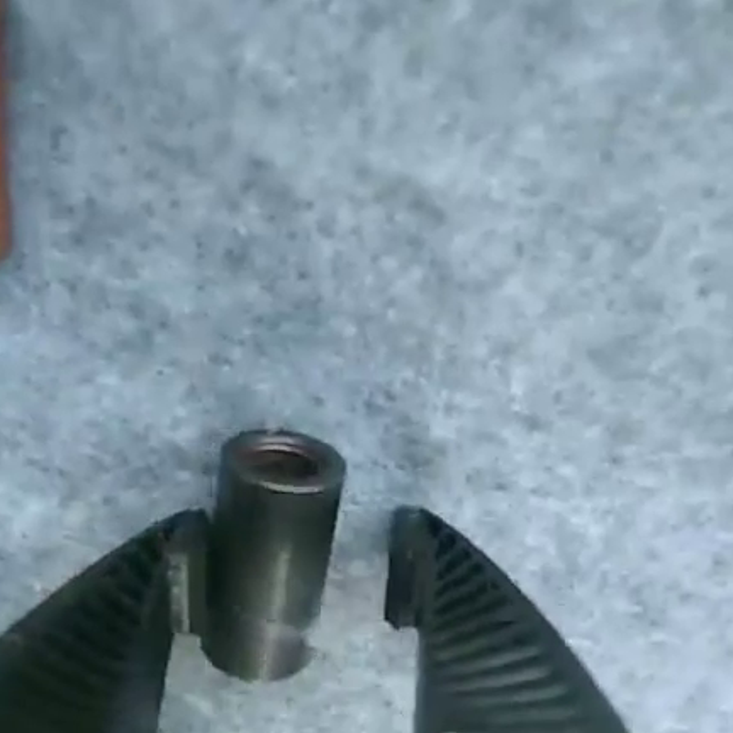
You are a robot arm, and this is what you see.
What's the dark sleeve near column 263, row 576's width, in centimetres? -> Looks like 1.7 centimetres.
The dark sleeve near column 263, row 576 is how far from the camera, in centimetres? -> About 10.3 centimetres.
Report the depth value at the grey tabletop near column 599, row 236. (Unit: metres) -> Roughly 0.104 metres from the viewpoint.
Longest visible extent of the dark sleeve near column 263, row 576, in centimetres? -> Probably 3.6 centimetres.
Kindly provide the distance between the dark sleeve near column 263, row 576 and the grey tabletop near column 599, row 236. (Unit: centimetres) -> I get 6.4 centimetres.
